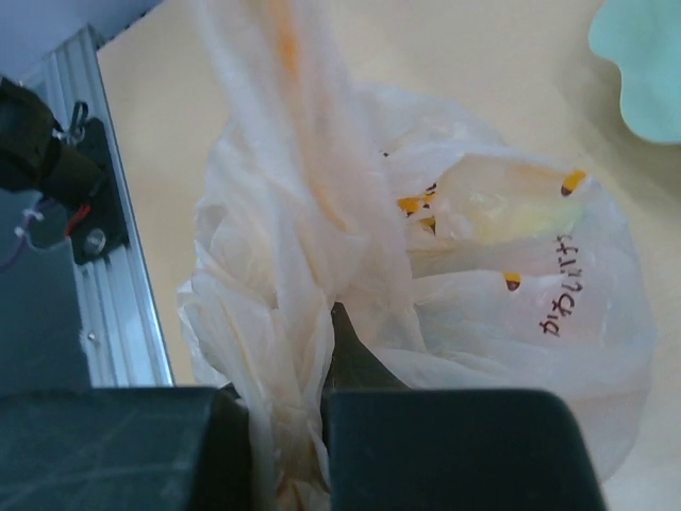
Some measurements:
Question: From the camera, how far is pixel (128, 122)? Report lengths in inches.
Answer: The depth is 20.4 inches.

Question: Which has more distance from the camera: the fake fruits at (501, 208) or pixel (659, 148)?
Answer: I think pixel (659, 148).

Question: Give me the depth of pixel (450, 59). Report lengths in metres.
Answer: Pixel (450, 59) sits about 0.386 metres away.

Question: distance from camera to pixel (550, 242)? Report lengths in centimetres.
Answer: Close to 22.5 centimetres.

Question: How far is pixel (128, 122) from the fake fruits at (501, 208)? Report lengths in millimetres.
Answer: Somewhere around 476 millimetres.

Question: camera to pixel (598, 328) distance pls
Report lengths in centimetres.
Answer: About 21.0 centimetres from the camera.

